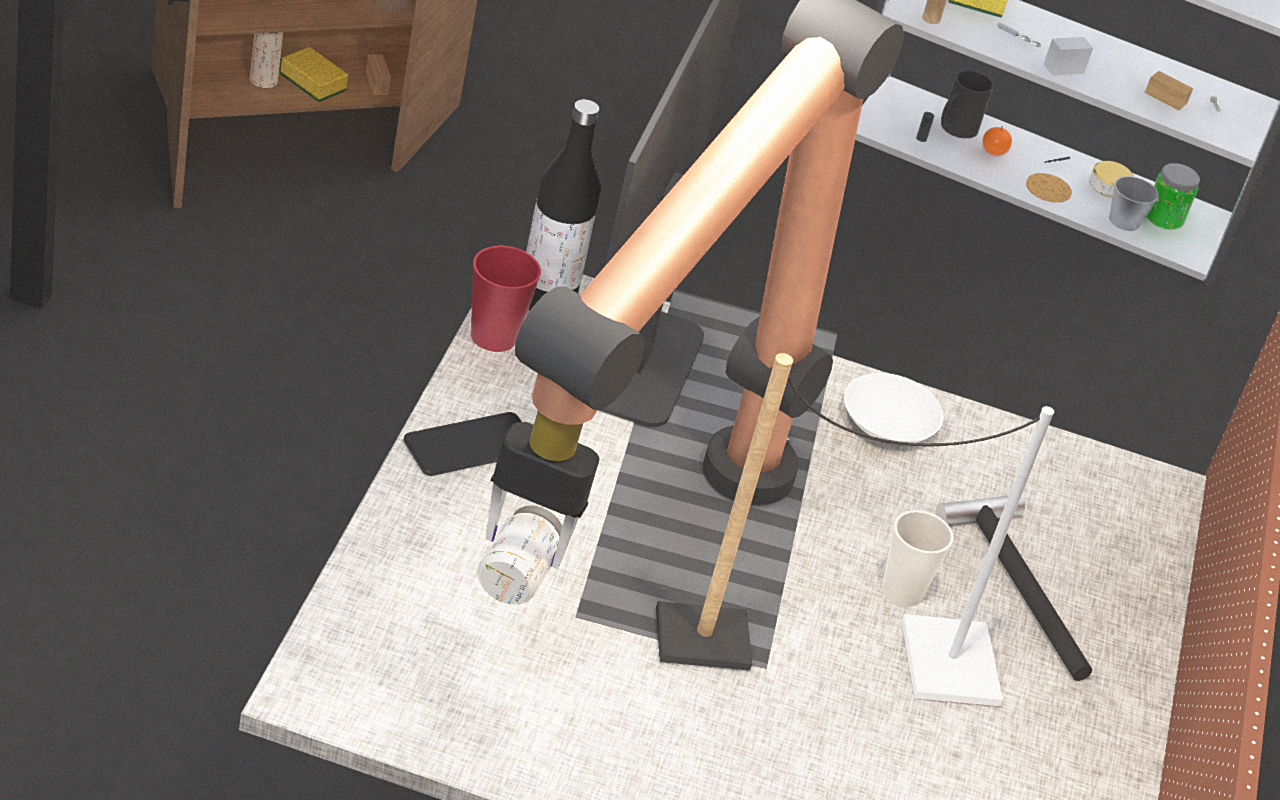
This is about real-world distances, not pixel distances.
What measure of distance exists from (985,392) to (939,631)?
5.377 feet

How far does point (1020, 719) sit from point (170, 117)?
2317 mm

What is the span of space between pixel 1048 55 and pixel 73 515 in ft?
6.841

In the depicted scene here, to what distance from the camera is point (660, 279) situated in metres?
2.422

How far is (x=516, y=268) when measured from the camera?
3.112m

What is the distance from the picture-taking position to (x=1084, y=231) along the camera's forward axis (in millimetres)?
4897

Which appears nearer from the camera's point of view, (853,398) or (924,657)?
(924,657)

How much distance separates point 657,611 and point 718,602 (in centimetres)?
9.1

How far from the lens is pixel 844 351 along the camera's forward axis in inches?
175.90

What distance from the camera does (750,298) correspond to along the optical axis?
4535 mm

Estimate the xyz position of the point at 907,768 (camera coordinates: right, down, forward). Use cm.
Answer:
(29.2, 40.2, 271.4)

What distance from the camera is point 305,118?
4.700 meters

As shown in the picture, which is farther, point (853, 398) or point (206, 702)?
point (206, 702)

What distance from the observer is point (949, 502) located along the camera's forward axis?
119.08 inches

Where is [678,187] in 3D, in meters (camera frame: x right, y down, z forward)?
(0.038, -0.210, 2.462)

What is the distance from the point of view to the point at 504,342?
3109 millimetres

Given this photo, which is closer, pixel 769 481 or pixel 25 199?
pixel 769 481
